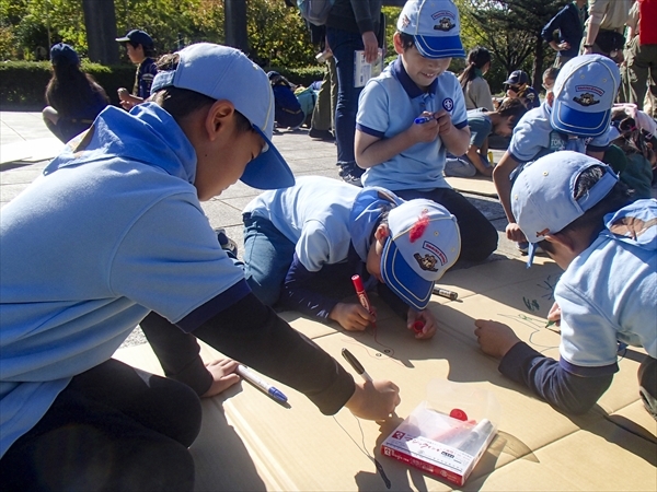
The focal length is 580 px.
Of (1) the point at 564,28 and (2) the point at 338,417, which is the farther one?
(1) the point at 564,28

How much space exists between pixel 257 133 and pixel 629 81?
473 cm

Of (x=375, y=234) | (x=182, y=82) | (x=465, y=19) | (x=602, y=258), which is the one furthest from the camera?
(x=465, y=19)

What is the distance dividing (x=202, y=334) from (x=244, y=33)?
13.4m

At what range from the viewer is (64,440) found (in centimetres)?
101

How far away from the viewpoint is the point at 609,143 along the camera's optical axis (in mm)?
2746

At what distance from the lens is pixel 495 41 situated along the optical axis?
2416cm

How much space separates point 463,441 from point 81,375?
2.79ft

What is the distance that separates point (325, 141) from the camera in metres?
6.66

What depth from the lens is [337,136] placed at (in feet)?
13.5

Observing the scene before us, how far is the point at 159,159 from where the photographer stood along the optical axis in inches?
39.1

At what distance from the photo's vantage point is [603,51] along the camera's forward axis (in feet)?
16.9

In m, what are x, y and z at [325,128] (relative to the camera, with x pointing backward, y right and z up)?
(-6.78, -0.03, 1.37)

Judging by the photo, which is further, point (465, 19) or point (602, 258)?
point (465, 19)

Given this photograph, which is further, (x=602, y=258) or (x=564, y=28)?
(x=564, y=28)

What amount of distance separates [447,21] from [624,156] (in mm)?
1116

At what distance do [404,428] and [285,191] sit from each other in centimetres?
122

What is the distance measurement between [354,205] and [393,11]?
23.7m

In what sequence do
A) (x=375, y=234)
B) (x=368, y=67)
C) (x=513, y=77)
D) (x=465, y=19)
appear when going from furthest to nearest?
(x=465, y=19)
(x=513, y=77)
(x=368, y=67)
(x=375, y=234)

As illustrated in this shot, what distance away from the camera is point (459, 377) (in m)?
1.70

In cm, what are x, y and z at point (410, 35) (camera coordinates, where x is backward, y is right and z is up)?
(-255, 36, 92)

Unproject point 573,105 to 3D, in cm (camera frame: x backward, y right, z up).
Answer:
(-243, 102, 59)

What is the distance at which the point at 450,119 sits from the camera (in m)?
2.73
